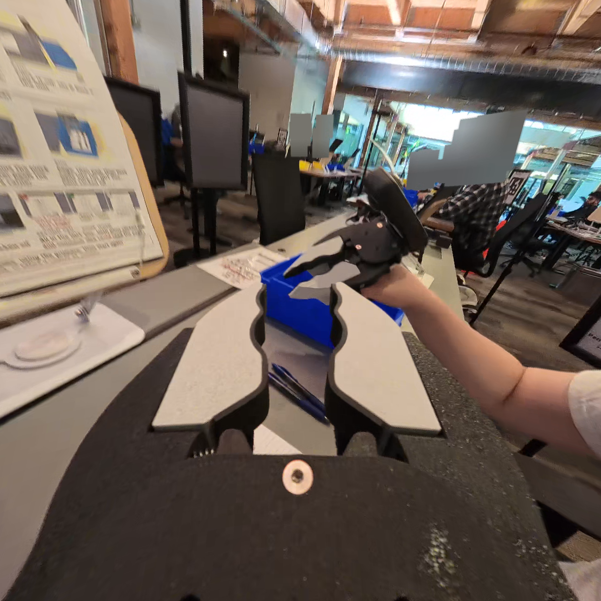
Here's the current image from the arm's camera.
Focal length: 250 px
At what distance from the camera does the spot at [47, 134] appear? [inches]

Its depth is about 11.2 inches.

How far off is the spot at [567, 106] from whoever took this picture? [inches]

The spot at [567, 106] sits about 164.6 inches away.

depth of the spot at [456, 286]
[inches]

Roughly 41.2 inches from the viewpoint.

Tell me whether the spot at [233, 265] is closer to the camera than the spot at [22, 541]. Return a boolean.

False

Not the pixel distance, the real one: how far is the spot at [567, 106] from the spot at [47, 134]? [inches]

I get 268.9 inches.

